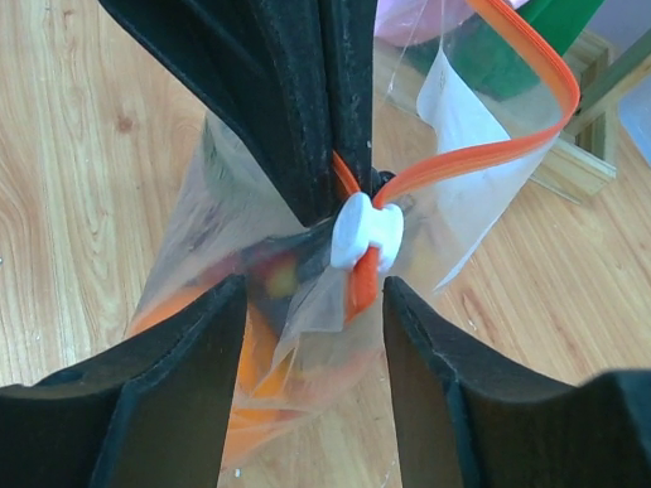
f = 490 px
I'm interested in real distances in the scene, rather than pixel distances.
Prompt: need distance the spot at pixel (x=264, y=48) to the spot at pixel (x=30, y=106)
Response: 365 millimetres.

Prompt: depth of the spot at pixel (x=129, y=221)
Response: 361 millimetres.

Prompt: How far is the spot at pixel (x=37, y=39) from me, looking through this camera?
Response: 405 millimetres.

